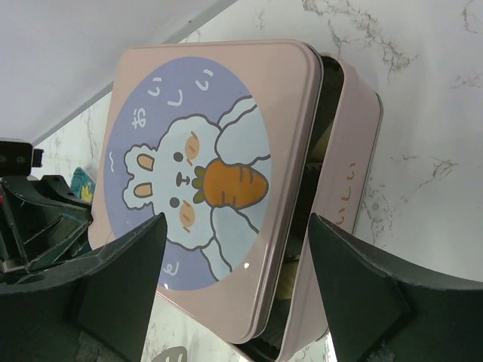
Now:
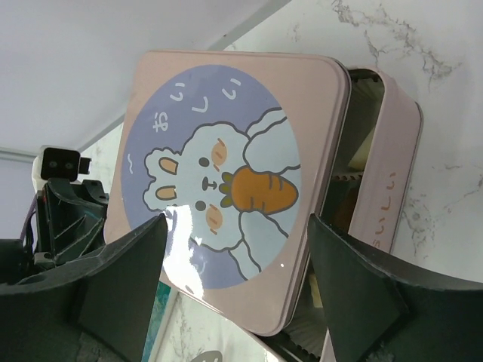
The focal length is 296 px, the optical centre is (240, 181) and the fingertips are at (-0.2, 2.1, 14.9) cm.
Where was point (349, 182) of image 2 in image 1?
[310, 172]
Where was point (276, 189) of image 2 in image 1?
[247, 182]
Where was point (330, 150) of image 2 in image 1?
[300, 139]
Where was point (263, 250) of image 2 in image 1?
[234, 248]
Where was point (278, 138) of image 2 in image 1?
[249, 127]
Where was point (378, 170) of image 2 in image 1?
[338, 160]
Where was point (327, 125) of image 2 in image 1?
[297, 113]
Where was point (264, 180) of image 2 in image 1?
[235, 173]
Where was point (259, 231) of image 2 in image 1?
[230, 227]
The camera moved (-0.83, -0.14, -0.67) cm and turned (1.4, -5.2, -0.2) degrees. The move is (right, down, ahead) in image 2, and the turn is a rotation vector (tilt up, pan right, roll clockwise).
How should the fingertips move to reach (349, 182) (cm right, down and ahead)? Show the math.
In image 1: (310, 172)
Lens distortion: small
With the camera's turn undone = (310, 172) rotated by (-1.4, 5.2, 0.2) degrees = (339, 179)
Shift in x = 339 - 349 = -10 px
Pixels from centre = 339 - 240 = 99 px
Depth = (focal length * move right - pixels from centre * move ahead) / shift = (296 * (-0.83) - 99 * (-0.67)) / (-10) = (-245.68 - (-66.33)) / (-10) = -179.35 / (-10) = 17.9 cm
Right of the camera = (x - centre x) * depth / focal length = (349 - 240) * 17.9 / 296 = 6.6 cm
Down from the camera = (y - centre y) * depth / focal length = (182 - 181) * 17.9 / 296 = 0.1 cm
Offset = (right, down, depth) - fingertips = (6.6, 0.1, 17.9) - (-0.2, 2.1, 14.9) = (6.8, -2.0, 3.0) cm
Would the fingertips close on that exact spot? no
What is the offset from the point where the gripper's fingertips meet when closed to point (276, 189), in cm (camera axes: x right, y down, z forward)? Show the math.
In image 1: (247, 182)
Lens distortion: small
With the camera's turn undone = (247, 182) rotated by (-1.4, 5.2, 0.2) degrees = (274, 189)
Shift in x = 274 - 276 = -2 px, too small to triangulate
Depth: about 18.0 cm
Right of the camera = (x - centre x) * depth / focal length = (276 - 240) * 18.0 / 296 = 2.2 cm
Down from the camera = (y - centre y) * depth / focal length = (189 - 181) * 18.0 / 296 = 0.5 cm
Offset = (right, down, depth) - fingertips = (2.2, 0.5, 18.0) - (-0.2, 2.1, 14.9) = (2.4, -1.6, 3.1) cm
Would the fingertips close on that exact spot? no
